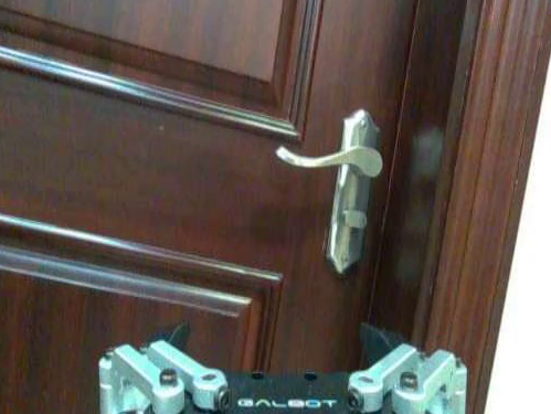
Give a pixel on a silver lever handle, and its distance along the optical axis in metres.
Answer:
(347,180), 0.417 metres

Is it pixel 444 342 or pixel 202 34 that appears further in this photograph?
pixel 202 34

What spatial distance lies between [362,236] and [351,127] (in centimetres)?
9.8

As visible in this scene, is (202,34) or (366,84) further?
(366,84)

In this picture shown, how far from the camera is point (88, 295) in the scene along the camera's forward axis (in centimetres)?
39.4

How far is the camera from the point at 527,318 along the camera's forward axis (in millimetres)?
375

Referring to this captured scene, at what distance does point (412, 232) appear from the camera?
1.268 ft

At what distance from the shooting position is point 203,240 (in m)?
0.412

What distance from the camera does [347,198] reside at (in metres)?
0.420

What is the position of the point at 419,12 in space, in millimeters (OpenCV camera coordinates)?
(167, -170, 425)

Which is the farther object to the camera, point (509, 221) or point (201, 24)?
point (201, 24)

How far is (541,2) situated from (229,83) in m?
0.304

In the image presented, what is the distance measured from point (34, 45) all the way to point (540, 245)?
552mm

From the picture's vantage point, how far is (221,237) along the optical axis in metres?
0.415

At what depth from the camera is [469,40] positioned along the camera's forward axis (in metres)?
0.347

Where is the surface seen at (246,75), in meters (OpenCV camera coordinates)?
(-0.033, -0.113, 0.412)

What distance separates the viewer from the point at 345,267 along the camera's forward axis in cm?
43.1

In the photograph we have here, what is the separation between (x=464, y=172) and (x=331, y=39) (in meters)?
0.185
